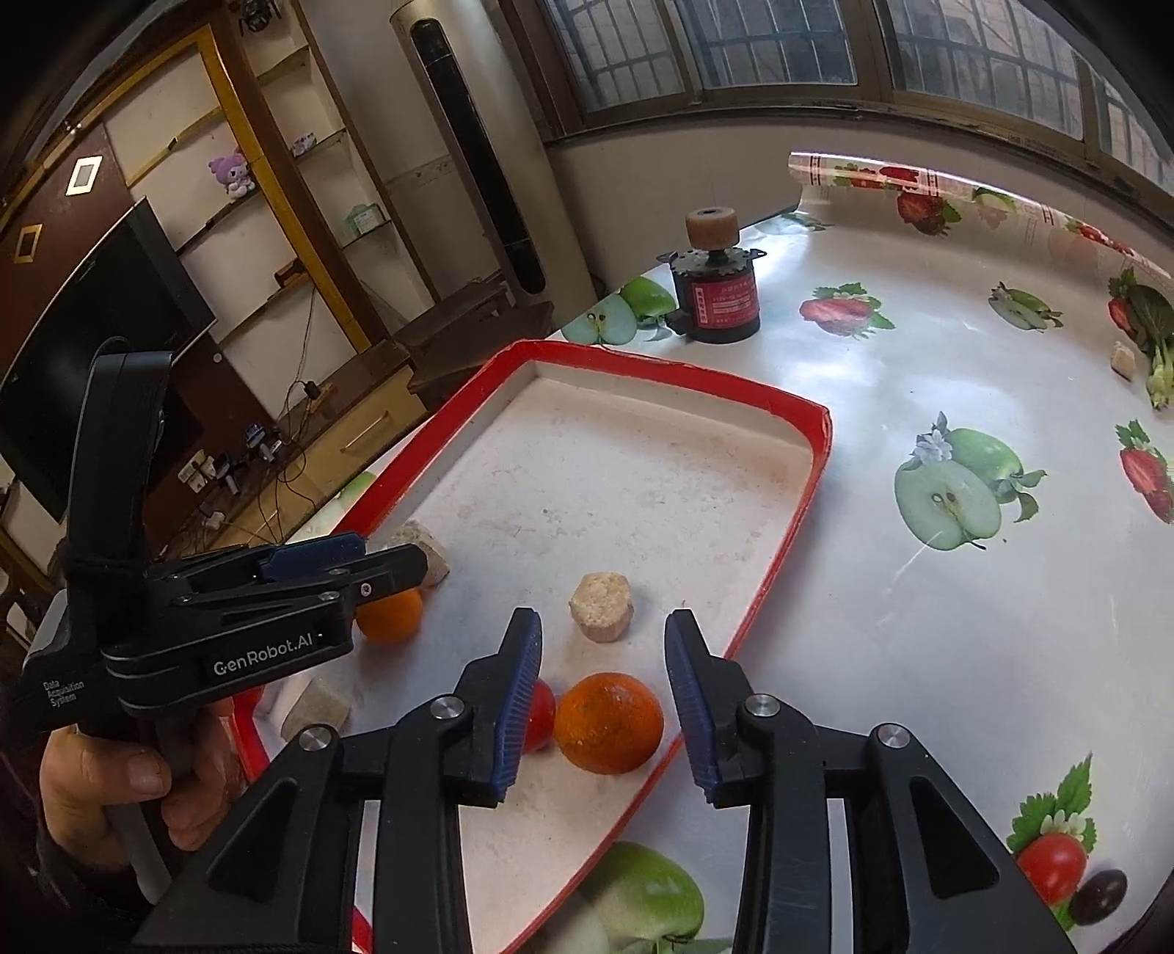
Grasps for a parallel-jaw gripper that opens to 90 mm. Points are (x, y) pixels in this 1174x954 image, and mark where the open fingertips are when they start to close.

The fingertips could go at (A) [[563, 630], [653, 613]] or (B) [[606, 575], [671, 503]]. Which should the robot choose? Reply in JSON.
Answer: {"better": "A", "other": "finger_hits_object"}

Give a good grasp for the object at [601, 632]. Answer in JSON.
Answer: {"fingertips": [[558, 642], [657, 584]]}

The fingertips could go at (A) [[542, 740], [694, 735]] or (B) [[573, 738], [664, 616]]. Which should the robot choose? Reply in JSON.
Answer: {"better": "A", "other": "finger_hits_object"}

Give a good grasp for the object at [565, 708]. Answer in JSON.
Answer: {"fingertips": [[567, 792], [663, 667]]}

